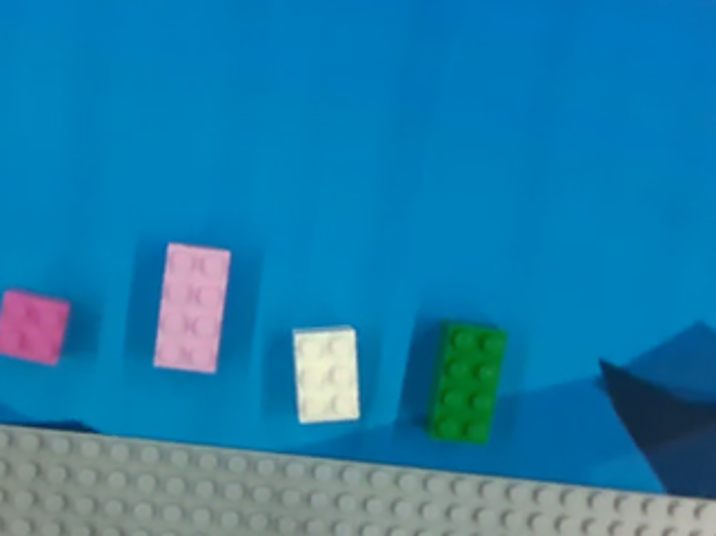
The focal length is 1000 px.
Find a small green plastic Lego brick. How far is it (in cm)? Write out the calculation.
Pixel: (470, 356)
Opposite edges: (457, 442), (476, 328)
Span in the image = √((476 − 457)² + (442 − 328)²) = 116 px
Actual span ≈ 3.1 cm
Distance = focal length × actual span ÷ span in the image = 1000 × 3.1 ÷ 116 = 26.7 cm
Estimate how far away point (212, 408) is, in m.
0.272
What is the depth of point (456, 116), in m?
0.263
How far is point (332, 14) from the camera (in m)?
0.256
